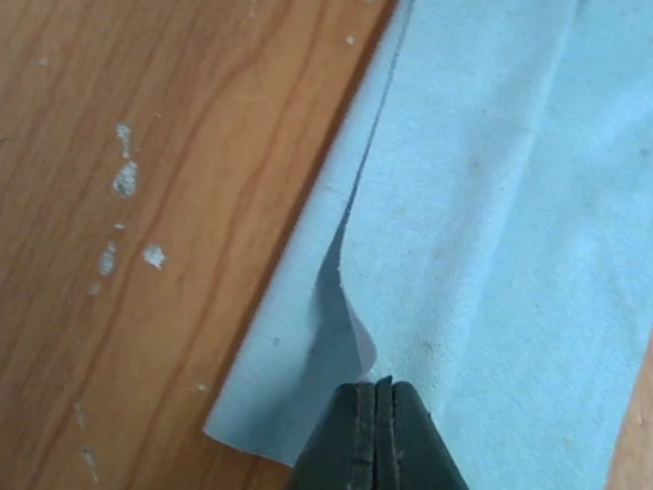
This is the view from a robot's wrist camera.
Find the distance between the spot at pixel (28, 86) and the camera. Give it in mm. 125 mm.
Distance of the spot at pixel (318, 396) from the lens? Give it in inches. 4.3 in.
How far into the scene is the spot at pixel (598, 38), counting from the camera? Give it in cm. 11.5 cm.
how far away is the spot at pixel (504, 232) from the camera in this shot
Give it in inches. 4.3 in.
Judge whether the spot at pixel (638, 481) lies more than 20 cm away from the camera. No.
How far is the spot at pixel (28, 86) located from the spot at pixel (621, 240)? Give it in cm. 12.3 cm.
